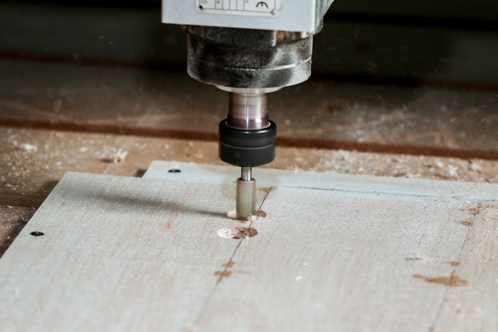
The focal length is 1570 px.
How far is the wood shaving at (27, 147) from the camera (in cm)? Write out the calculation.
Edges: (18, 145), (37, 150)
Physical size ≈ 2.0 cm
Size in pixels = sqrt((37 - 18)^2 + (150 - 145)^2) = 20 px
Distance = focal length * physical size / size in pixels = 1570 * 2.0 / 20 = 157.0 cm
